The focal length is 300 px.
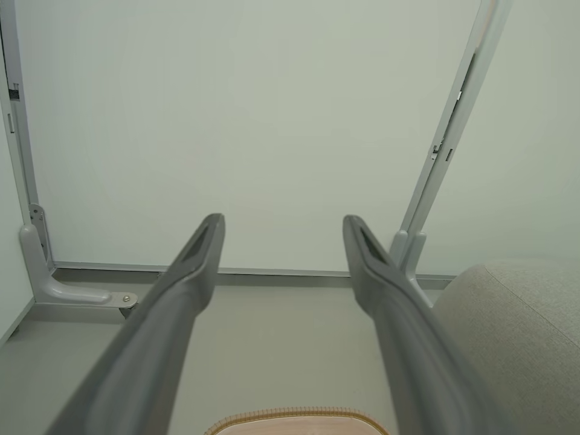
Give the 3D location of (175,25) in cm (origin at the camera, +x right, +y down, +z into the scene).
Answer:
(-22.2, -37.5, 54.6)

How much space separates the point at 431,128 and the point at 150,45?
68.7cm

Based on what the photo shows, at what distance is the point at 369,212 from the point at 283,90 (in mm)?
410

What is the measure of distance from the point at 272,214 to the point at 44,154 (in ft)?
1.76

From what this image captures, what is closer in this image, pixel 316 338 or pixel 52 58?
pixel 52 58

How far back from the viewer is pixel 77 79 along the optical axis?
0.55 meters

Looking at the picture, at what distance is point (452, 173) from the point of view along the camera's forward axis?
2.791ft

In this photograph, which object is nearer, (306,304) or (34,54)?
(34,54)

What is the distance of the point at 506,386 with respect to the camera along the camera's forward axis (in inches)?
18.93

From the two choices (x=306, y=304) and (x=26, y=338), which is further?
(x=306, y=304)

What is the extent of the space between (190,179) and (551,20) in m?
0.97

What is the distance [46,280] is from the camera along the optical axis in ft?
1.95

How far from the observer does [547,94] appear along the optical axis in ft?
2.61

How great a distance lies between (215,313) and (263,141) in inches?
18.23

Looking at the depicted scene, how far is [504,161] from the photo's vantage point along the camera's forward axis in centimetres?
86.7

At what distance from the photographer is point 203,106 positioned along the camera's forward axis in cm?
62.6

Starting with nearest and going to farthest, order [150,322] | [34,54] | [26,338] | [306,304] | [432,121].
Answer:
[150,322] → [34,54] → [26,338] → [432,121] → [306,304]

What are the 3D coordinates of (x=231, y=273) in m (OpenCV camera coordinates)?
(-0.168, 0.160, 0.845)

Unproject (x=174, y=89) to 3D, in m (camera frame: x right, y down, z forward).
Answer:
(-0.242, -0.270, 0.598)

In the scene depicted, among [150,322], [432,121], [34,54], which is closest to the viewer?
[150,322]

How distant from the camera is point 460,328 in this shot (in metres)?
0.58

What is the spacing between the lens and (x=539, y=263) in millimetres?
606

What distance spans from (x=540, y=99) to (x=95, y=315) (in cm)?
127.8
